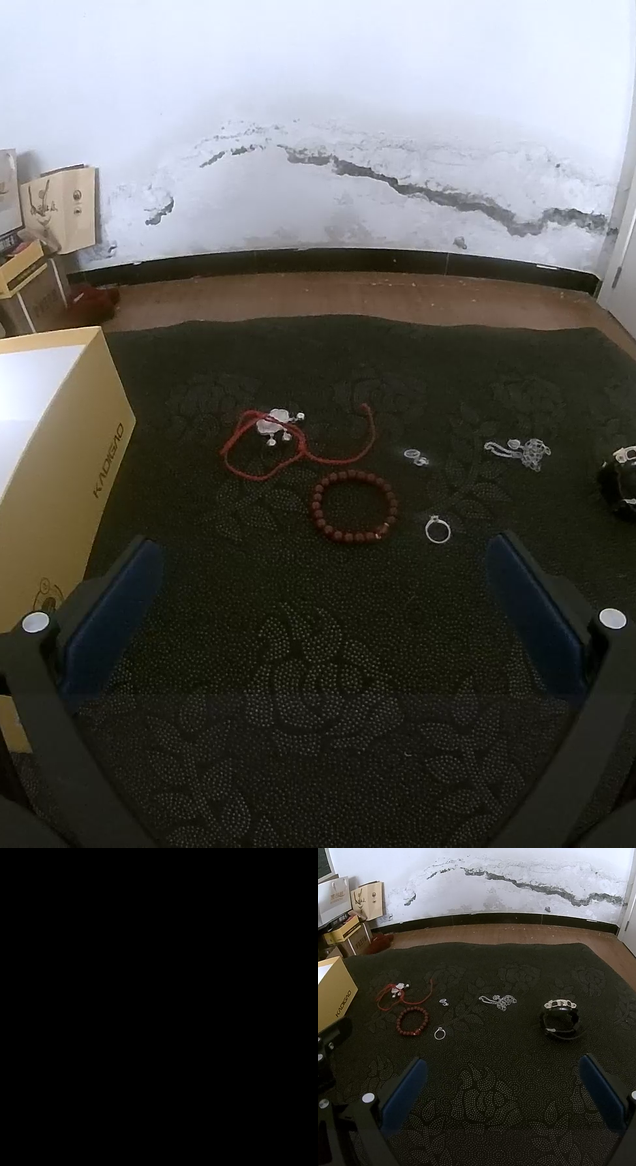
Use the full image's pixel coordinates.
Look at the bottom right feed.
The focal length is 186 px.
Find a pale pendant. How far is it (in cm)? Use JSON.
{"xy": [400, 986], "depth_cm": 36.0}
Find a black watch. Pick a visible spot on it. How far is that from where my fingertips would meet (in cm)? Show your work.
Where the fingertips would meet: at (505, 1057), depth ≈ 12.9 cm
Black watch: at (560, 1020), depth ≈ 30.3 cm
Ahead = object depth - fingertip depth = 30.3 - 12.9 = 17.4 cm
Right of the fingertips ≈ 9.5 cm
Down from the fingertips ≈ -1.3 cm
Straight-line distance = √(ahead² + right² + down²) = √(17.4² + 9.5² + (-1.3)²) = 19.9 cm
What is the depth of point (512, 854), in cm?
107.5
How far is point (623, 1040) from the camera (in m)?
0.28
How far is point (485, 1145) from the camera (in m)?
0.18
